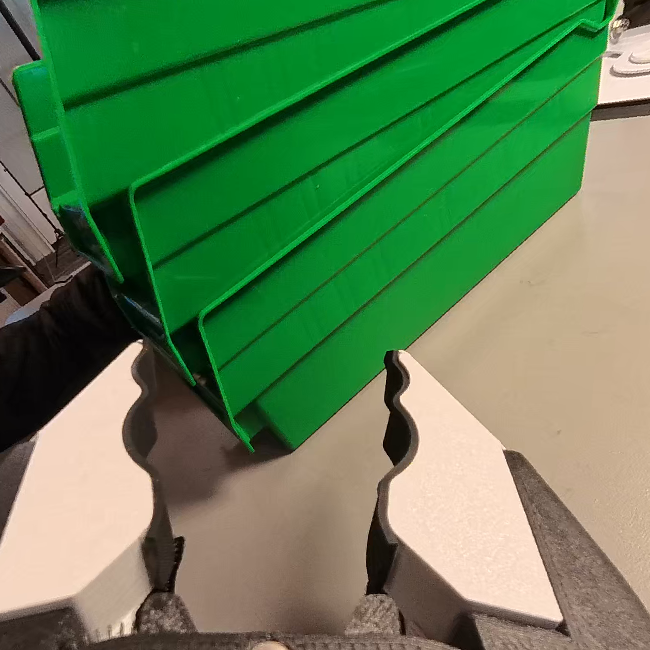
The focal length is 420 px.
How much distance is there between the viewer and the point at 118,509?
0.216ft

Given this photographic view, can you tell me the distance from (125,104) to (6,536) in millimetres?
110

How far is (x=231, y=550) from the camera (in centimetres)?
18.3

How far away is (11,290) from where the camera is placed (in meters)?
2.41

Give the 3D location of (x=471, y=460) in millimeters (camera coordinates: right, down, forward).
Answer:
(30, 29, 88)

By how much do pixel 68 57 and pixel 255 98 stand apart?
0.05 m

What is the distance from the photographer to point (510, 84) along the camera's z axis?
0.23 m

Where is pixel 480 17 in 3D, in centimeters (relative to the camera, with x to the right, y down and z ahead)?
(6.1, -12.4, 20.4)

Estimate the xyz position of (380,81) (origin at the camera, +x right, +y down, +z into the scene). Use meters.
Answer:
(0.018, -0.089, 0.176)

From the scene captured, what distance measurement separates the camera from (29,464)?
7.2cm

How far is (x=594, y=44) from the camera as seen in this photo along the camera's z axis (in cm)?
27.4

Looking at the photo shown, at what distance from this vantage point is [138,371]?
10.8 cm

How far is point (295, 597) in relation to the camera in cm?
15.7

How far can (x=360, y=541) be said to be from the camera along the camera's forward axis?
0.552ft

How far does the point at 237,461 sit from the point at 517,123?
0.23 meters
